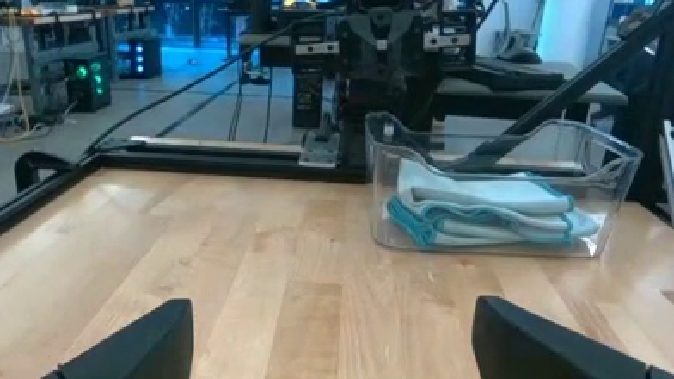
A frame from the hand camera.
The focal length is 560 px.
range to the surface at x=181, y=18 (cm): 513
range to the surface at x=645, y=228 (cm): 65
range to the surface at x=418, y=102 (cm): 115
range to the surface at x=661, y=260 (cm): 57
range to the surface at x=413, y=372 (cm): 37
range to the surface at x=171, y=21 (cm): 513
